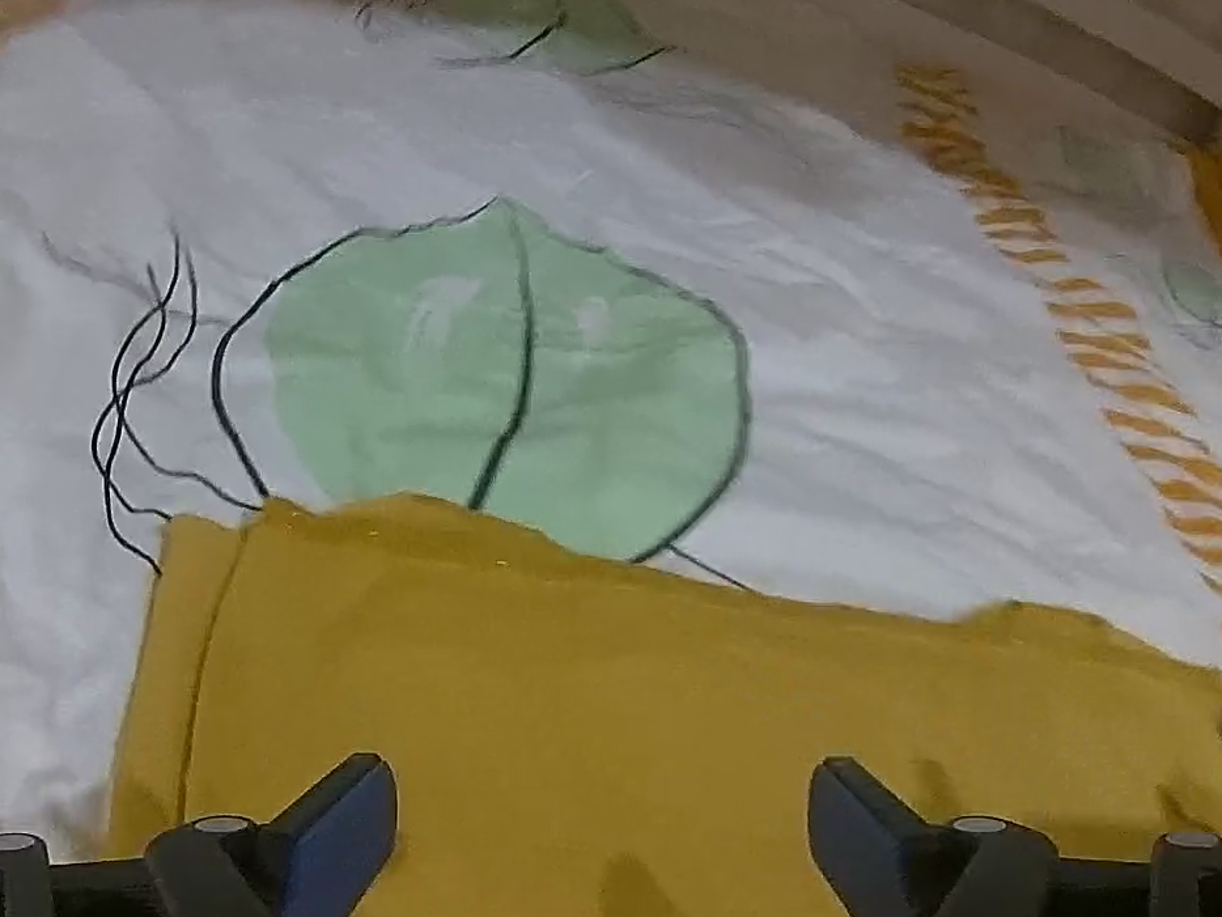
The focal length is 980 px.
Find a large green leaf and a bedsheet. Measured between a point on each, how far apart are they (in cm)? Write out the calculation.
Large green leaf: at (495, 363), depth ≈ 40.7 cm
Bedsheet: at (29, 196), depth ≈ 38.5 cm
Gap in the image plane ≈ 24.5 cm
Depth gap = 40.7 - 38.5 = 2.2 cm
Straight-line distance = √(gap in the image plane² + depth gap²) = √(24.5² + 2.2²) = 24.6 cm
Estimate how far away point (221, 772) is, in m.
0.232
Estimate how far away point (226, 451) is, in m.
0.328
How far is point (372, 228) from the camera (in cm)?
45.2
